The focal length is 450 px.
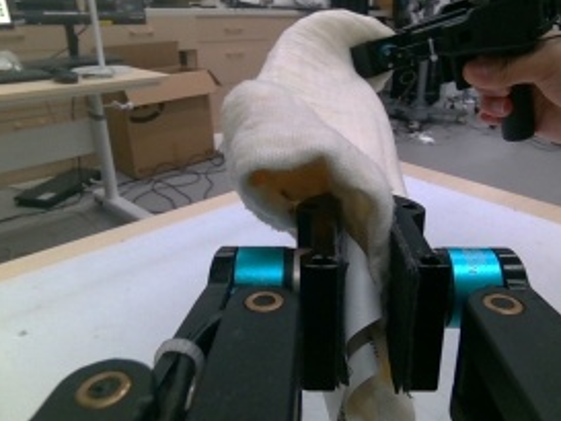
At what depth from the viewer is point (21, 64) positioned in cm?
163.5

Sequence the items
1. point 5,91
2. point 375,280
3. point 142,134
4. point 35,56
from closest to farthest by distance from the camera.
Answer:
point 375,280
point 5,91
point 35,56
point 142,134

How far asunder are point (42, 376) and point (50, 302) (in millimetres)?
92

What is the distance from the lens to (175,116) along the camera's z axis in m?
2.560

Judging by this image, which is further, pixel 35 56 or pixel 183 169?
pixel 183 169

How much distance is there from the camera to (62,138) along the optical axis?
191.8 cm

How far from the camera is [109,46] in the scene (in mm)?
2518

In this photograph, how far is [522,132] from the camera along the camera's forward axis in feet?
1.090

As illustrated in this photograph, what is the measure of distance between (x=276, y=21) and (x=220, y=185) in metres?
1.445

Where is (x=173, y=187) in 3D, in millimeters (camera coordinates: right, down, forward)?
(-564, -120, 2429)

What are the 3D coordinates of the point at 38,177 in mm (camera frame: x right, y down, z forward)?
(-1274, -173, 2442)

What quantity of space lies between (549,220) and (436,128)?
3180 millimetres

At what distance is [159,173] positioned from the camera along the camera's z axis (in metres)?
2.609

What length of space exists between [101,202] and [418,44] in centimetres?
208.5

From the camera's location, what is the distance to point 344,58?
1.023 feet

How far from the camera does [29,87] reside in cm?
142.5

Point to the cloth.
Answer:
(319,120)

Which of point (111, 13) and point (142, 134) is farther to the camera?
point (142, 134)
